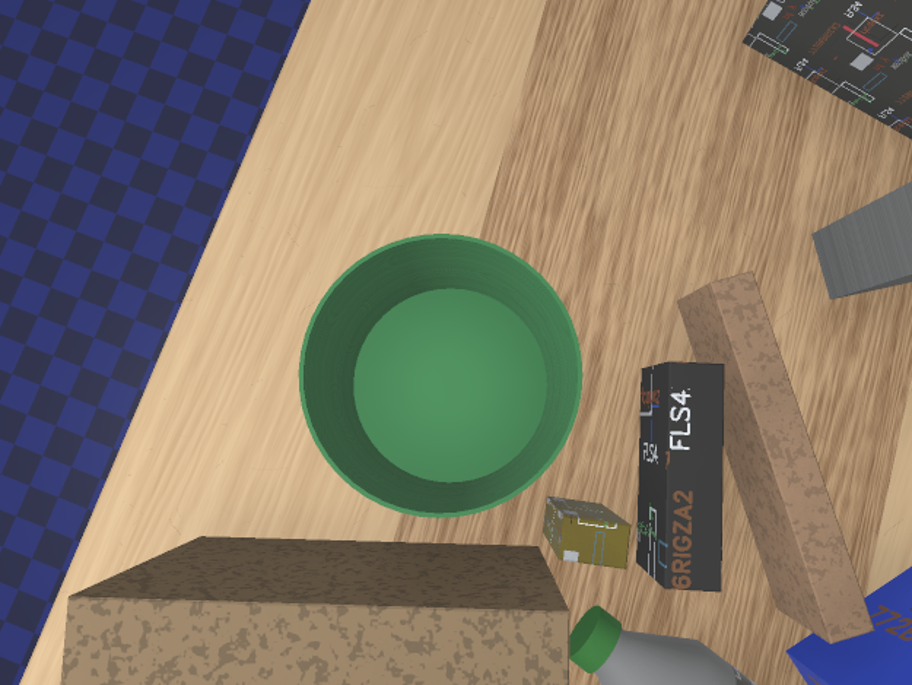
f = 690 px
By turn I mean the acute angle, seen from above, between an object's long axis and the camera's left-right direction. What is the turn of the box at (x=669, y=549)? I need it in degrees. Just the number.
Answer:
87
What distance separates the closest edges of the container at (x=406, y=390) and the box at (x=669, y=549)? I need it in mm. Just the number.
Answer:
52
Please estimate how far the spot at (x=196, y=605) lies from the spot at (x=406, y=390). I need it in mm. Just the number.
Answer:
165
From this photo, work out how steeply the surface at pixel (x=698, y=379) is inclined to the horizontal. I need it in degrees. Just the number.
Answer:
0
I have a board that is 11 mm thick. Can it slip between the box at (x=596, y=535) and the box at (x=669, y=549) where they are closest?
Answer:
Yes.
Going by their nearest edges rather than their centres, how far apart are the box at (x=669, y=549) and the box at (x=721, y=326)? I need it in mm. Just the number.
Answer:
6
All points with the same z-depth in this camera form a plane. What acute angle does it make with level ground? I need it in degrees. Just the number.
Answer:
6
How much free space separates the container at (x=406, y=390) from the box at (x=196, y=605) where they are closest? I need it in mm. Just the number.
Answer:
32
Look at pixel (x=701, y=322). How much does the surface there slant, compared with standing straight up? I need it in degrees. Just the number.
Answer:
0
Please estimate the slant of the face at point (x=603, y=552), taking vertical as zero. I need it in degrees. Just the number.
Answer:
90
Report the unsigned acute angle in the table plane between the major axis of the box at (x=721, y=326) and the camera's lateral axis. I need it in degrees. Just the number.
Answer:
74
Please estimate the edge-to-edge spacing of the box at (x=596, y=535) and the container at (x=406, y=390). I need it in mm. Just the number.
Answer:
26
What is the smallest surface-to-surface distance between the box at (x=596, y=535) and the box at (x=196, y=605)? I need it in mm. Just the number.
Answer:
8
